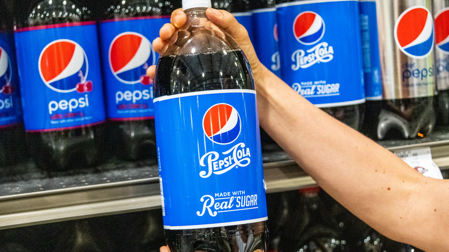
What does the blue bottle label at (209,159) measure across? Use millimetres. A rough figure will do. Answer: 100 millimetres
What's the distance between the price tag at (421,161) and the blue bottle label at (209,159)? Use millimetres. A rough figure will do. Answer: 328 millimetres
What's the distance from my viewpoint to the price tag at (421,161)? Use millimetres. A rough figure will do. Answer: 895 millimetres
